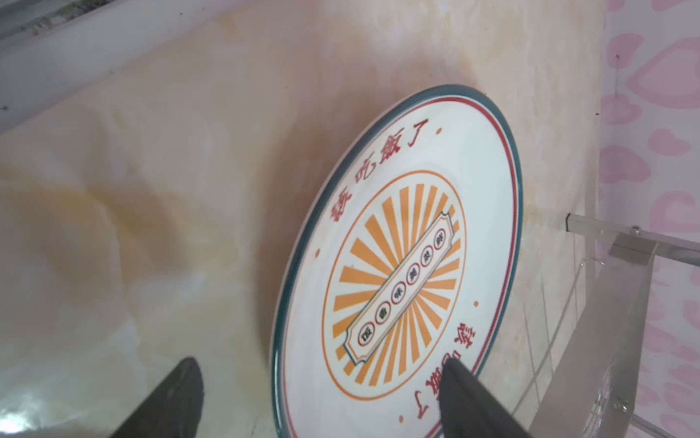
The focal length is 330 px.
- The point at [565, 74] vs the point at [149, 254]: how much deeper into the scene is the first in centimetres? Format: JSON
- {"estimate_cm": 20.7}
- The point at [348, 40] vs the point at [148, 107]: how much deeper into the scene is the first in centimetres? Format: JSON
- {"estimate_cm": 4.5}
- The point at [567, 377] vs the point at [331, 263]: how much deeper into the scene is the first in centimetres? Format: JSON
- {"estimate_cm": 16.1}
